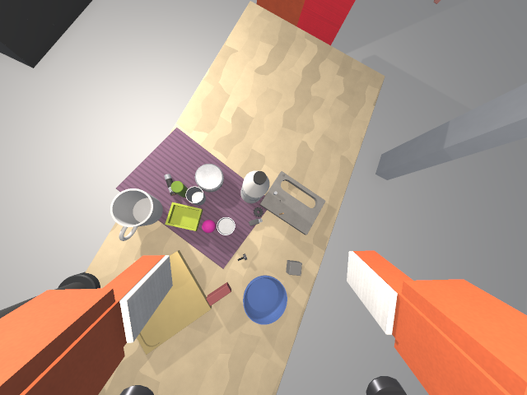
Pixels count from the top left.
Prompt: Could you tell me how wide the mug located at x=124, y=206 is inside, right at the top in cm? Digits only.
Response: 8.8

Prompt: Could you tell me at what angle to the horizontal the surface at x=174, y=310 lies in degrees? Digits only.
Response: 0

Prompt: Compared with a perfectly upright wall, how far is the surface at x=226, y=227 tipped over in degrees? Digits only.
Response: 89

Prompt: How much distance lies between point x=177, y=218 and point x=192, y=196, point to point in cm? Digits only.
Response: 7.9

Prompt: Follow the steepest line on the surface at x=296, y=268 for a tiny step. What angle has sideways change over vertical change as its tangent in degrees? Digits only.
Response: 90

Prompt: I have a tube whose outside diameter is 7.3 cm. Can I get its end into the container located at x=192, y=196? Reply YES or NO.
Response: NO

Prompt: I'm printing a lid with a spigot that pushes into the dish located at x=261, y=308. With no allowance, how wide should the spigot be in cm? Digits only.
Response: 12.3

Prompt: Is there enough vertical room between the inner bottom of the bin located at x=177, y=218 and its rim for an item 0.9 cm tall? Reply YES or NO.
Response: YES

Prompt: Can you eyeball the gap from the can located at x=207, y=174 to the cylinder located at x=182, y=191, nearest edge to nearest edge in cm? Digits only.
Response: 3.0

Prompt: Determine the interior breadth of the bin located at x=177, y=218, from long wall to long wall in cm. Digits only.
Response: 5.5

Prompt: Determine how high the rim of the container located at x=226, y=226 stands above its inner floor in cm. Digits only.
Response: 3.2

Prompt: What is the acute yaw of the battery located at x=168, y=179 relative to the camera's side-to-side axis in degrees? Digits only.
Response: 68

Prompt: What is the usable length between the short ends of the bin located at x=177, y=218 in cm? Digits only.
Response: 7.5

